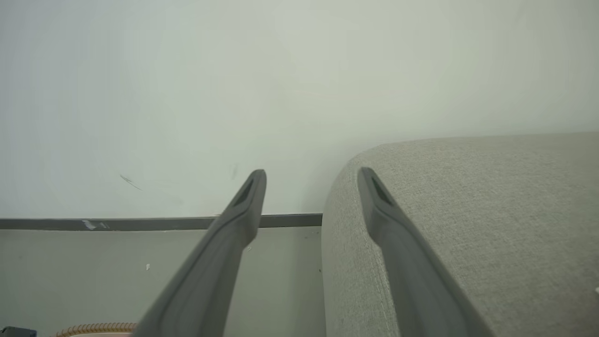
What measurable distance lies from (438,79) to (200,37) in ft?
1.255

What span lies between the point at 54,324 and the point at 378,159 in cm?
71.1

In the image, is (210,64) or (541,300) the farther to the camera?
(210,64)

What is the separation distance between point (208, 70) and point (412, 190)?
1.152 ft

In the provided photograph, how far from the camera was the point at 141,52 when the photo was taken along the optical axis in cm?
36.1

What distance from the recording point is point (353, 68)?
1.215 feet

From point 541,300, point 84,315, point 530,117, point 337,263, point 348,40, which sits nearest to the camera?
point 541,300

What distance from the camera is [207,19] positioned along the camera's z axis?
1.094 ft

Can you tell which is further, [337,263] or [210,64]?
[210,64]

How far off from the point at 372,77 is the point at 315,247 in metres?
0.401

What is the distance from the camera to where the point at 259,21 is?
13.14 inches

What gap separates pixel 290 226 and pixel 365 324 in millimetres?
451

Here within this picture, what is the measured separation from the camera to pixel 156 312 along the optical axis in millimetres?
52

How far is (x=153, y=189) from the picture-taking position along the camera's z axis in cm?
54.9

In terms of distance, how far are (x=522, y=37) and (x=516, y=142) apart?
0.617 feet

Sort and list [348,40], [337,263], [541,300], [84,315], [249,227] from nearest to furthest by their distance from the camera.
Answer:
[249,227], [541,300], [337,263], [348,40], [84,315]

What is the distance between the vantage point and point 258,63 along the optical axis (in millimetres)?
371

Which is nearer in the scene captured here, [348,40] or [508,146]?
[508,146]

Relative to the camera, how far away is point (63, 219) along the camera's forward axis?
0.626 meters

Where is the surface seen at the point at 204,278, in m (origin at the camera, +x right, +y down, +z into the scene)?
(-0.025, 0.030, 0.062)

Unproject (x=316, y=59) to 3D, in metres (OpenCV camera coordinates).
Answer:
(0.026, -0.169, 0.364)

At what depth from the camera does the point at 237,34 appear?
345 millimetres

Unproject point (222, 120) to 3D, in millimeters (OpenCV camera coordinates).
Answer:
(-144, -88, 433)
